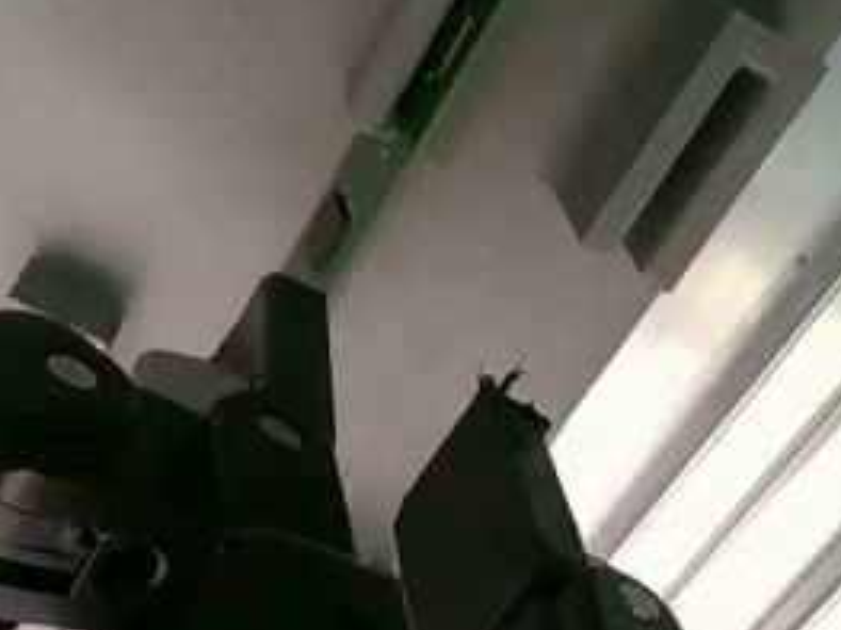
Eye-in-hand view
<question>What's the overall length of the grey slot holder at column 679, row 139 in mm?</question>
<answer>33 mm.</answer>
